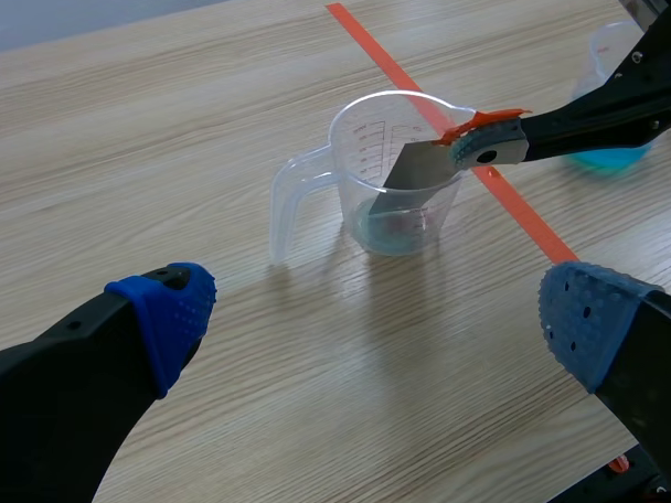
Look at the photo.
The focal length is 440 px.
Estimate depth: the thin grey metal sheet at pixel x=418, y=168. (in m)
The thin grey metal sheet at pixel x=418, y=168 sits about 0.24 metres away.
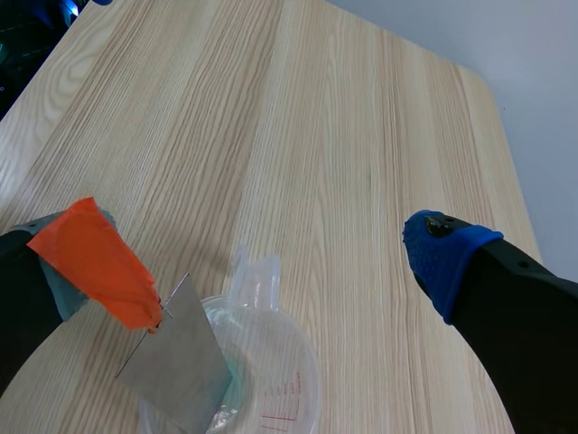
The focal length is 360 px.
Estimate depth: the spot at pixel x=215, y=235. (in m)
The spot at pixel x=215, y=235 sits about 0.31 metres away.
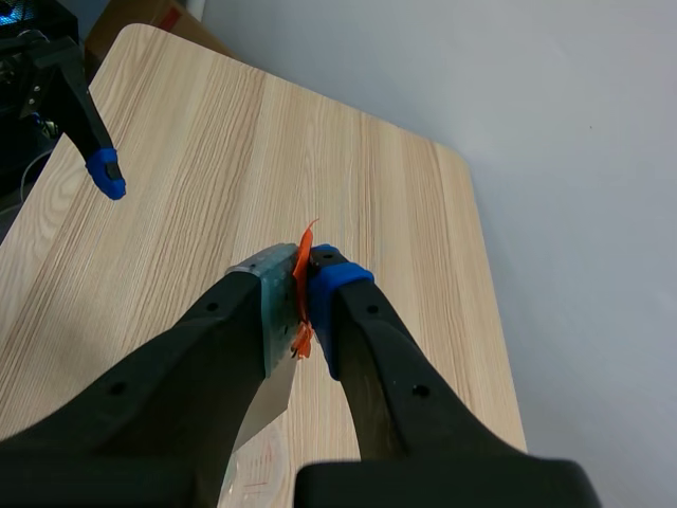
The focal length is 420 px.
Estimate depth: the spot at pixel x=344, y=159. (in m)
The spot at pixel x=344, y=159 sits about 0.63 metres away.
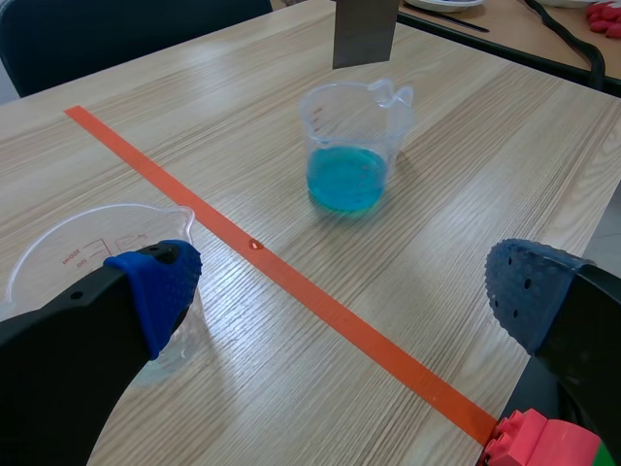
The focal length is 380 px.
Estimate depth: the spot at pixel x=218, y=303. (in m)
The spot at pixel x=218, y=303 sits about 0.29 metres away.
